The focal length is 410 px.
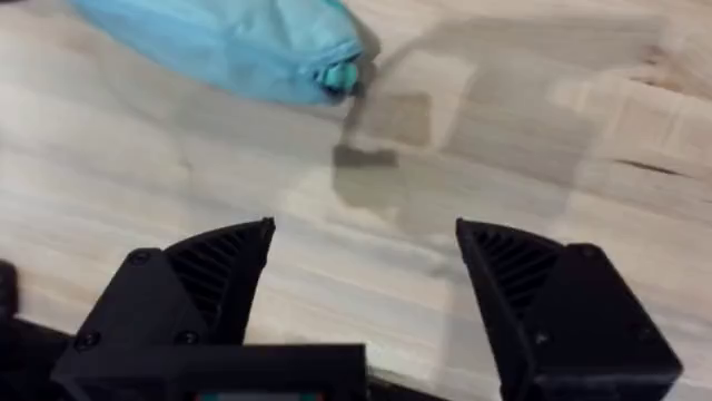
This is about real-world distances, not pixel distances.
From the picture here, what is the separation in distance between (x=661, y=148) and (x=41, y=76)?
0.529 meters

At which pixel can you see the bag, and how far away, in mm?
(234,45), 258 mm

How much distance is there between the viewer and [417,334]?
39.9cm

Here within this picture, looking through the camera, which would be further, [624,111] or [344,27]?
[624,111]

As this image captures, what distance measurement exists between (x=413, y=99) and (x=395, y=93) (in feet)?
0.050

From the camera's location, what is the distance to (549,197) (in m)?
0.340

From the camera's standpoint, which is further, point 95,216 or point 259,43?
point 95,216

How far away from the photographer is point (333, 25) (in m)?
0.271

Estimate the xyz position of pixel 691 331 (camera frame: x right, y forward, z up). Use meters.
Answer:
(0.293, 0.361, -0.122)

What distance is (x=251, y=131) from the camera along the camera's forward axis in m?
0.357

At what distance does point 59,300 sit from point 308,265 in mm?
290

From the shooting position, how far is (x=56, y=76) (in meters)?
0.365

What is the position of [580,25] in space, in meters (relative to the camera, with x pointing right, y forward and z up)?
(0.160, 0.297, 0.124)

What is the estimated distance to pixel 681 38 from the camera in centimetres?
29.1

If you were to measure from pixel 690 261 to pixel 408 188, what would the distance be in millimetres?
243

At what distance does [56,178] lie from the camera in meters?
0.398

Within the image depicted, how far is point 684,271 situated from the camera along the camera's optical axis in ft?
1.131

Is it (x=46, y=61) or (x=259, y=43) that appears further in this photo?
(x=46, y=61)
